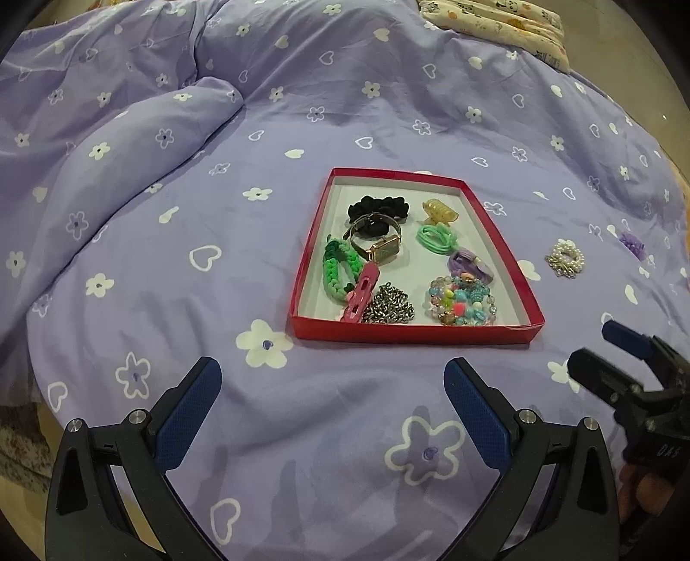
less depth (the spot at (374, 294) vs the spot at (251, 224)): spot at (374, 294)
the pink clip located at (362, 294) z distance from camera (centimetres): 21.7
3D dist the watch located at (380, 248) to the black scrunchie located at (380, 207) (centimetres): 9.0
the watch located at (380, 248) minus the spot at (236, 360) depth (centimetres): 7.9
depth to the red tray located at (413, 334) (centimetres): 18.2
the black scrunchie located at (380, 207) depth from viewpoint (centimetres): 31.8
